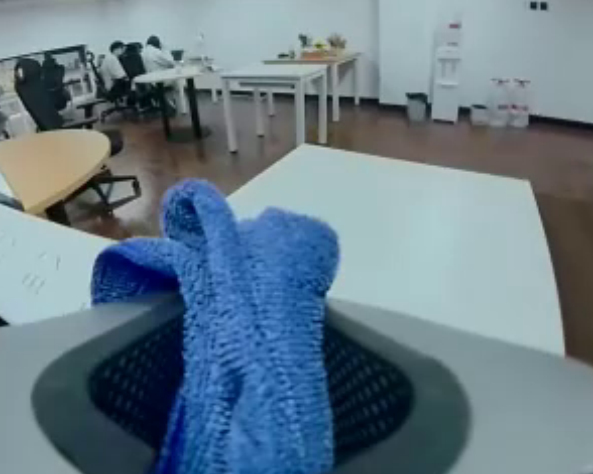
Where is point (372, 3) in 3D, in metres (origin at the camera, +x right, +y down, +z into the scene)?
(1.050, -2.774, 2.984)

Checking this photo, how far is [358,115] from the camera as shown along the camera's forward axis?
3.531m

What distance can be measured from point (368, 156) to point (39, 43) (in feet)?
19.865

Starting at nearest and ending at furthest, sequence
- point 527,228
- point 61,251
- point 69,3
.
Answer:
point 61,251 → point 527,228 → point 69,3

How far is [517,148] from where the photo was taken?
259.8 cm

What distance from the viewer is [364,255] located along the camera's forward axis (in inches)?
19.56

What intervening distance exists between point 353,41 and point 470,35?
1.446 metres

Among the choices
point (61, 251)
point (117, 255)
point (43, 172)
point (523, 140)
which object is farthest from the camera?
point (523, 140)

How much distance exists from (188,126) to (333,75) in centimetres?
193.4

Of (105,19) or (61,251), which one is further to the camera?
(105,19)

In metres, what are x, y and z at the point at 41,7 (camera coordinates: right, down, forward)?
(-4.416, -3.647, 3.063)

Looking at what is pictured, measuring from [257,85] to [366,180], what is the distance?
6.580 feet

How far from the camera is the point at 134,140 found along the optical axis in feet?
10.526

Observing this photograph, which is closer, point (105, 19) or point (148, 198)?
point (148, 198)

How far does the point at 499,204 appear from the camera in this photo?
578mm

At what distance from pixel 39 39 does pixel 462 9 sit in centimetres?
655.8

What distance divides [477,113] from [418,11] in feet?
4.503

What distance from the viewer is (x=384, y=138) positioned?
2940mm

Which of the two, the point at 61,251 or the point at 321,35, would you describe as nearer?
the point at 61,251

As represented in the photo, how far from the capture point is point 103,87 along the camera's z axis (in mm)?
3395

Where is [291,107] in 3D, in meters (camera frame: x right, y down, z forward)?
(-0.040, -1.761, 3.943)

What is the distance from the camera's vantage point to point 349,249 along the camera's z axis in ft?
1.679

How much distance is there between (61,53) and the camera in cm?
372.8
